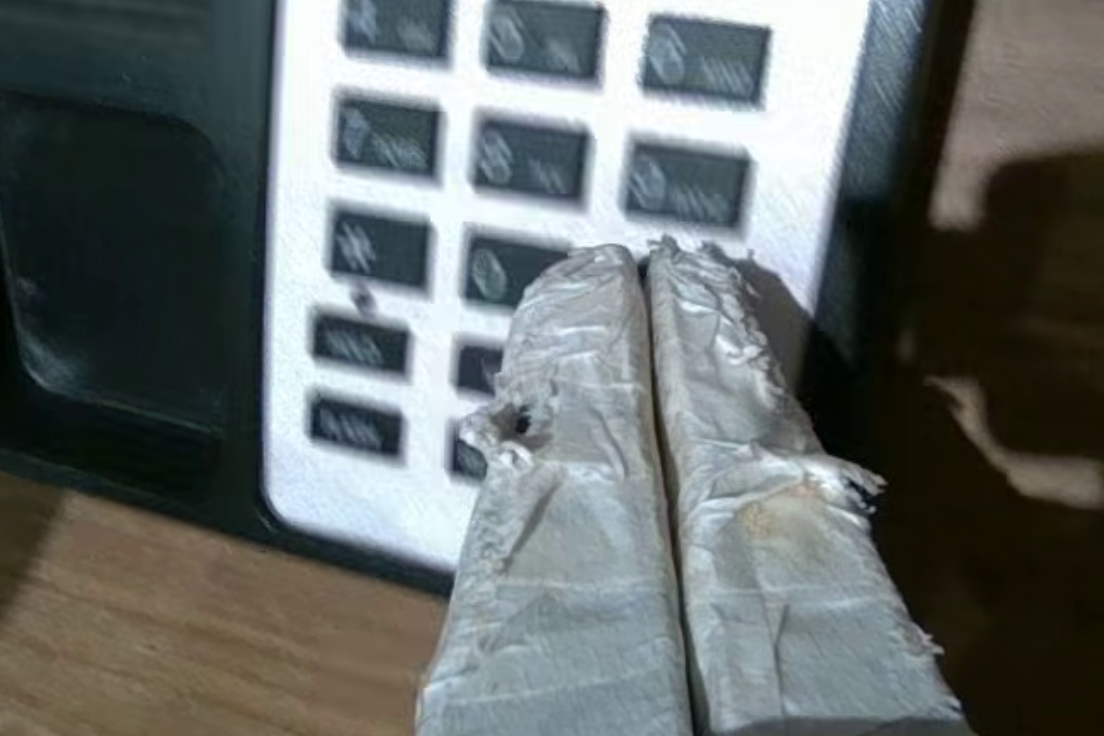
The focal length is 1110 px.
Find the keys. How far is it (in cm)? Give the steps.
Pixel: (542, 36)
Edge pixels: (486, 32), (598, 44)
Size in pixels = sqrt((598 - 486)^2 + (44 - 32)^2) = 113 px
True size: about 1.4 cm
Depth = focal length * true size / size in pixels = 1110 * 1.4 / 113 = 13.8 cm
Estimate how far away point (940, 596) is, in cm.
16.7
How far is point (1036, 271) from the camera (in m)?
0.155
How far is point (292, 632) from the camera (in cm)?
19.8
